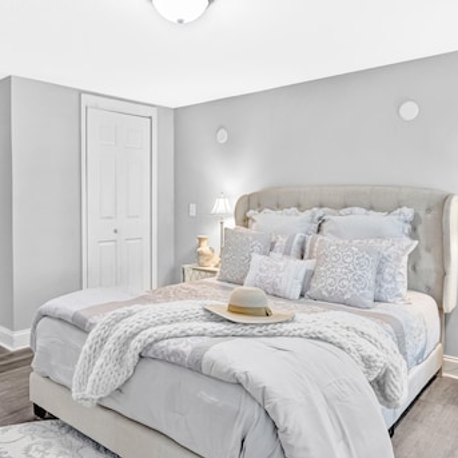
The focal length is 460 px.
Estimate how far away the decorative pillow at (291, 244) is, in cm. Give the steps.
Edge pixels: (270, 246), (305, 246)
Physical span ≈ 26.5 cm
Span in the image = 305 − 270 = 35 px
Depth = focal length × physical span ÷ span in the image = 460 × 26.5 ÷ 35 = 348.3 cm
